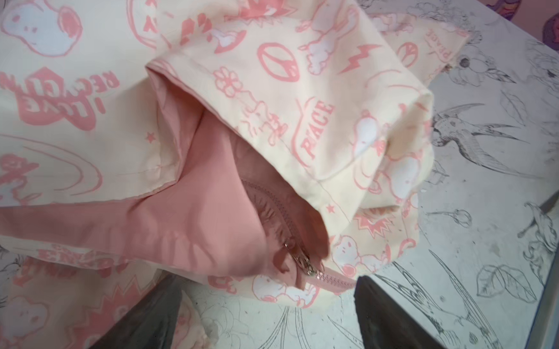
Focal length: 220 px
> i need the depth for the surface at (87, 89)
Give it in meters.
Approx. 0.112 meters.
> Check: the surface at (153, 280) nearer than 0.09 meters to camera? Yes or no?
No.
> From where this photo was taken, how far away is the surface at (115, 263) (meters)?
Approx. 0.160 meters.
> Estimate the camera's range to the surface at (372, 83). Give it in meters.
Approx. 0.127 meters.
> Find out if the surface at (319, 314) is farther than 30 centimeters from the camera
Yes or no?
No.
